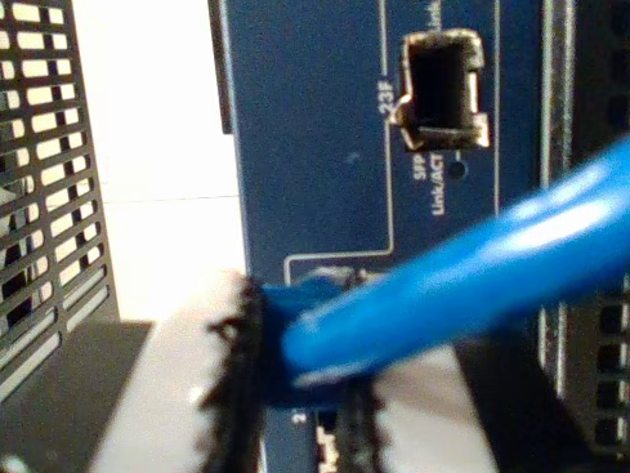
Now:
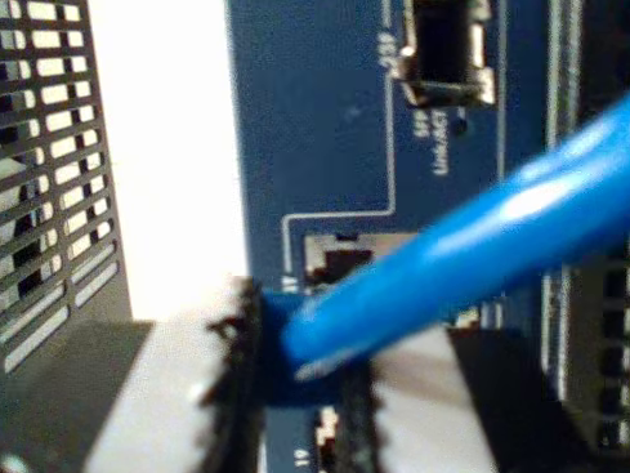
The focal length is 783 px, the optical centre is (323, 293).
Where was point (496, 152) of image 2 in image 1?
[492, 194]
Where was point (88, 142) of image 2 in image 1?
[77, 168]
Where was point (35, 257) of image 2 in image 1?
[24, 287]
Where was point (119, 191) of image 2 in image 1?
[108, 216]
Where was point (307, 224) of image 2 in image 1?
[308, 265]
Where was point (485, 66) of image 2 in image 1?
[480, 111]
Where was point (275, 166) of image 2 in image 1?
[277, 209]
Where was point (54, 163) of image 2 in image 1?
[44, 190]
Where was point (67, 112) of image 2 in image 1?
[56, 140]
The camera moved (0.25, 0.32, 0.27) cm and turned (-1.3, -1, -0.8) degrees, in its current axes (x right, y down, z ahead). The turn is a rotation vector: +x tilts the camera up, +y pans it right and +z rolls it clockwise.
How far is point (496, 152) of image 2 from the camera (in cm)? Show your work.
Match in image 1: (492, 194)
Lens distortion: small
Corrected for the turn = (492, 194) rotated by (1.3, 1, 0.8) degrees = (508, 178)
Disparity in y = 178 - 152 = 26 px
Pixels from centre = 178 - 293 = -115 px
Depth = (focal length × move down - pixels from centre × move ahead) / disparity = (783 × 0.32 - (-115) × 0.27) / 26 = (250.56 - (-31.05)) / 26 = 281.61 / 26 = 10.8 cm
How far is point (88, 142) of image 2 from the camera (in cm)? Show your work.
Match in image 1: (77, 168)
Lens distortion: small
Corrected for the turn = (77, 168) rotated by (1.3, 1, 0.8) degrees = (93, 147)
Disparity in x = 93 - 88 = 5 px, too small to triangulate
Depth by eye ≈ 50.9 cm
